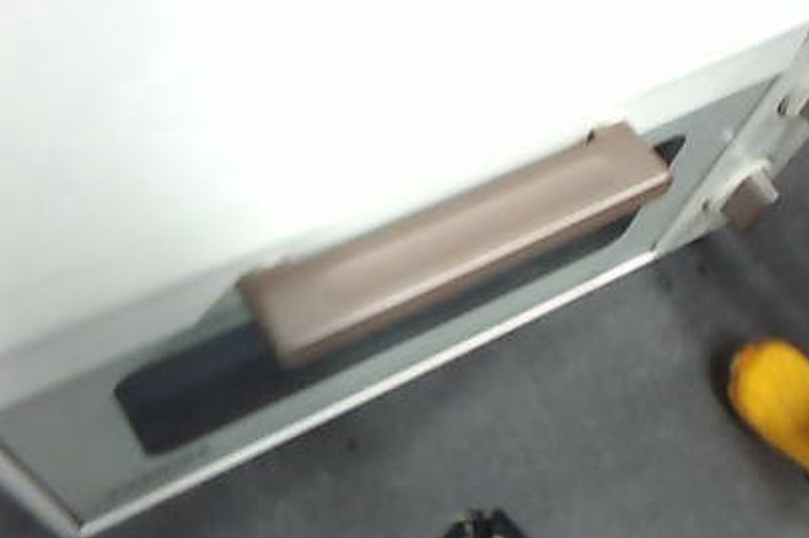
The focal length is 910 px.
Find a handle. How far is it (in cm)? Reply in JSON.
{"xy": [313, 305], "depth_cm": 25.2}
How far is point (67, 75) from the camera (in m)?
0.250
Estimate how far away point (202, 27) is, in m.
0.263
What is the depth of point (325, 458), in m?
0.433
